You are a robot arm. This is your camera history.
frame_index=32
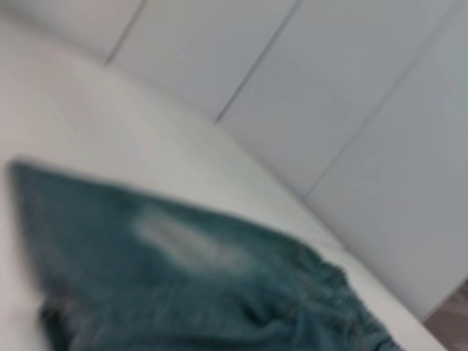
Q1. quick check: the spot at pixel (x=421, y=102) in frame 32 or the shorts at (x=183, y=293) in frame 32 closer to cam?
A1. Should be the shorts at (x=183, y=293) in frame 32.

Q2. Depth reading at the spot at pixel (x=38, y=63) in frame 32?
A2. Looks like 75.7 centimeters.

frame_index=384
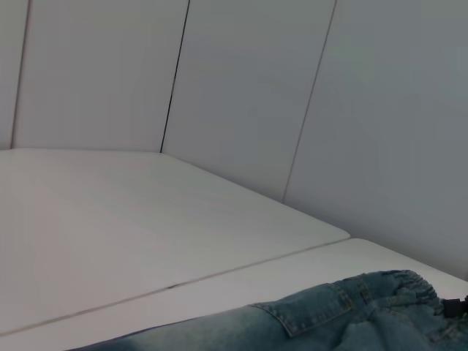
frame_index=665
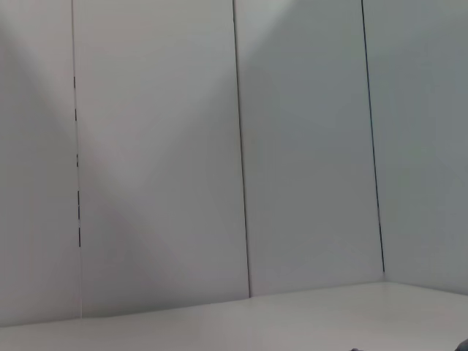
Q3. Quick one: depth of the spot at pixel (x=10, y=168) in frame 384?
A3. 78.1 centimeters or so.

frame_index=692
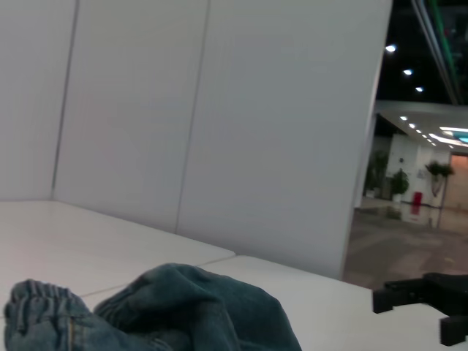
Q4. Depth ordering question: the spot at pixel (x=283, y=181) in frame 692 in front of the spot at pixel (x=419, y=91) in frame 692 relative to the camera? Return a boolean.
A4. True

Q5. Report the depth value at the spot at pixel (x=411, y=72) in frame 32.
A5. Estimated at 103.9 centimeters.

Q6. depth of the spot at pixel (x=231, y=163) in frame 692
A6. 97.6 centimeters or so.

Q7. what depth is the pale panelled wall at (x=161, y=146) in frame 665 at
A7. Maybe 103.6 centimeters.

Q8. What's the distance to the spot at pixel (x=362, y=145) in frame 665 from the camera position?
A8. Depth: 121.6 centimeters.

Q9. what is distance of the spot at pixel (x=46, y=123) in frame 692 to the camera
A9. I'd say 113.3 centimeters.

